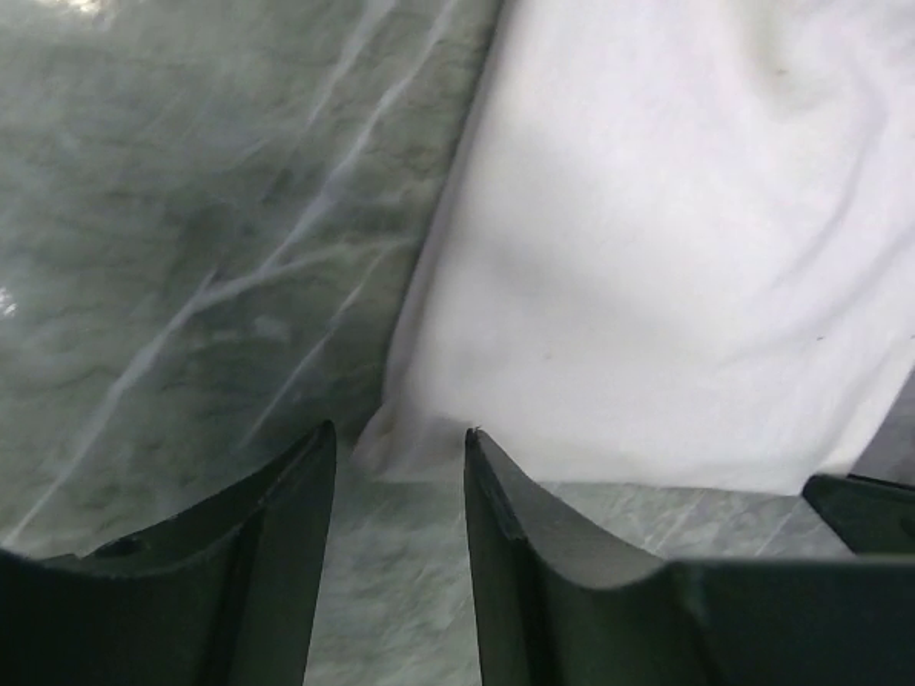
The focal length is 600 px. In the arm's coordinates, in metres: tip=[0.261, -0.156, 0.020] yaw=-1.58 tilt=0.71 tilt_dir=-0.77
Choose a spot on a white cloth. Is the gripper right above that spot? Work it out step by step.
White cloth: at (660, 295)
Where the gripper would land: (390, 434)
Gap right in the image ≈ 0.082 m
Gap up in the image ≈ 0.029 m
Image right, in the arm's axes = (cos(yaw), sin(yaw)) = (cos(-1.58), sin(-1.58)) = (-0.009, -1.000)
Image up, in the arm's axes = (-sin(yaw), cos(yaw)) = (1.000, -0.009)
Move = gap right × image right + gap up × image up = 0.082 × (-0.009, -1.000) + 0.029 × (1.000, -0.009) = (0.028, -0.082) m
Target = tip + move = (0.261, -0.156) + (0.028, -0.082) = (0.289, -0.238) m
Length of the move = √(0.028² + (-0.082)²) = 0.087 m
Lined up (within 0.02 m)? 0.087 ≥ 0.02, so no
